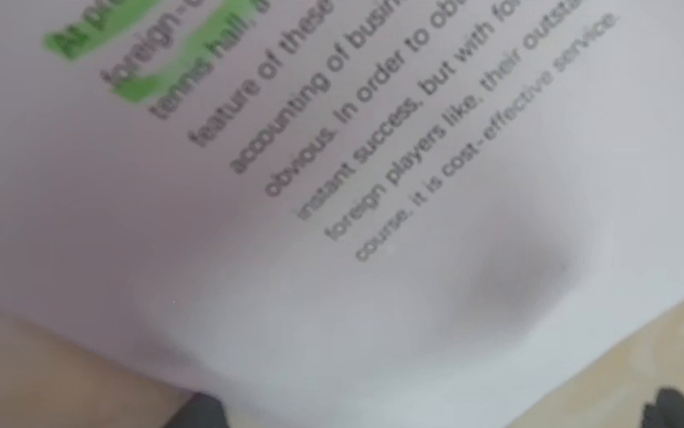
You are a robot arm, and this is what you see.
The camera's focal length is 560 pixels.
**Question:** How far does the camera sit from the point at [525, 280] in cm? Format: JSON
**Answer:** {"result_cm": 10.7}

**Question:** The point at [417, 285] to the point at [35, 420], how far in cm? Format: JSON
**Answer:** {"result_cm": 6.0}

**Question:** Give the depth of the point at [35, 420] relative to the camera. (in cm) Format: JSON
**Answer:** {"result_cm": 10.0}

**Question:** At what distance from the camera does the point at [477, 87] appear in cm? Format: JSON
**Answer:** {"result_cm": 8.3}

